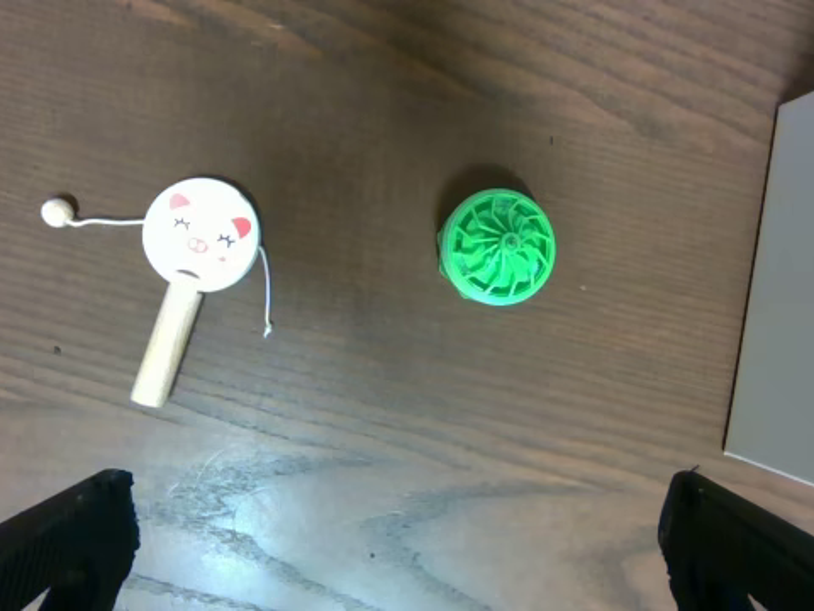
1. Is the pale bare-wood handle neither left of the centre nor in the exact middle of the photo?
No.
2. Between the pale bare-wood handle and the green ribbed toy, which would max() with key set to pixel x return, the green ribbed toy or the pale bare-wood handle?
The green ribbed toy.
